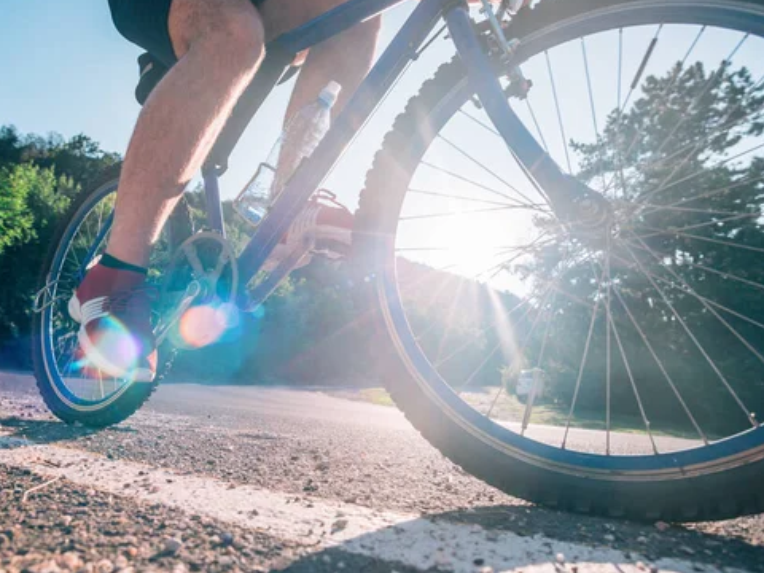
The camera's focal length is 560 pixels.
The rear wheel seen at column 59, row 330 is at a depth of 137.1 centimeters.
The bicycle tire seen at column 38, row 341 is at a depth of 131.8 centimeters.
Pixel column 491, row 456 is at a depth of 76.9 centimeters.
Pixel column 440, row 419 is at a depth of 80.9 centimeters.
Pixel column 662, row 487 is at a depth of 68.4 centimeters.
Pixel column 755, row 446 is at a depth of 66.0 centimeters.
